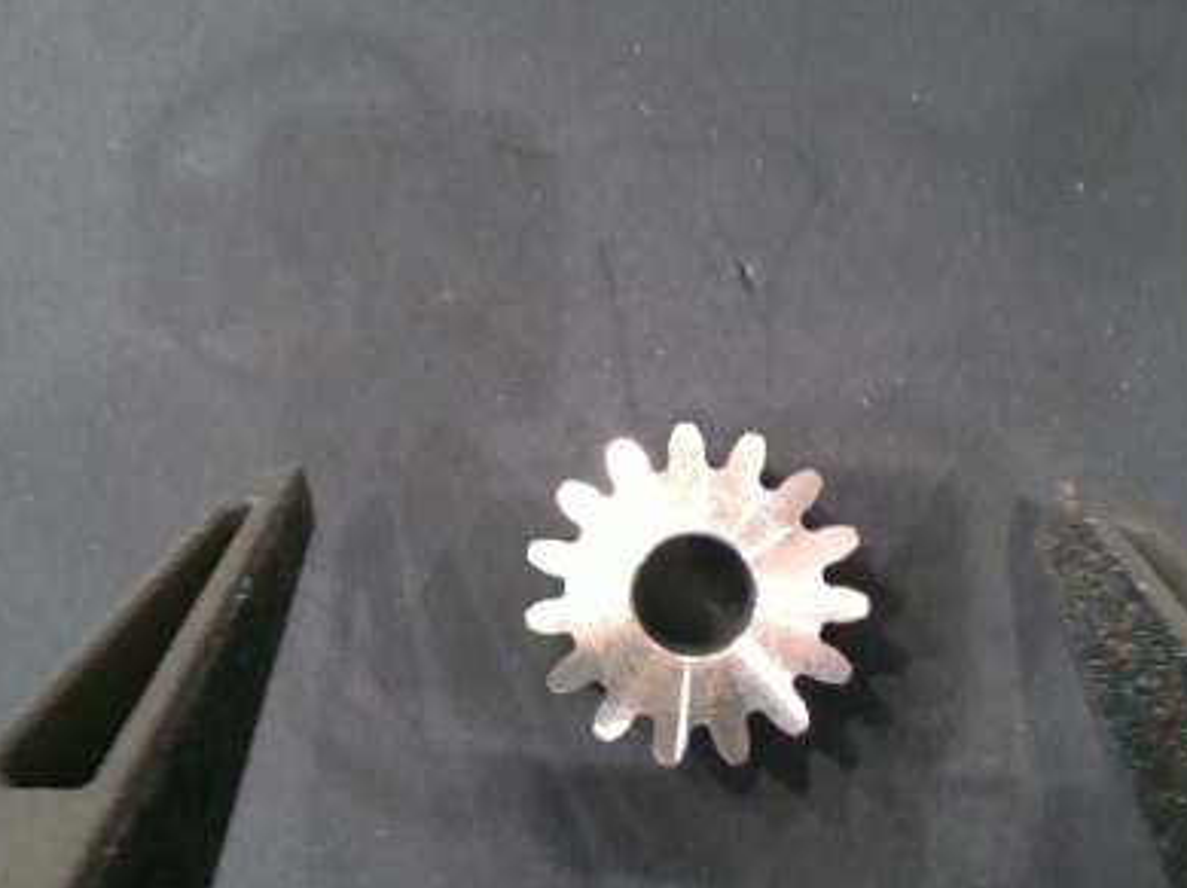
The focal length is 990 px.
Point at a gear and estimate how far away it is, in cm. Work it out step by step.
Pixel: (694, 608)
Opposite edges: (689, 425), (702, 724)
Span in the image = sqrt((702 - 689)^2 + (724 - 425)^2) = 299 px
True span: about 3.8 cm
Depth = focal length * true span / span in the image = 990 * 3.8 / 299 = 12.6 cm
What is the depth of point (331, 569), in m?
0.153
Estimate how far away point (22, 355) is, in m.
0.158
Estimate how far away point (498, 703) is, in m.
0.150
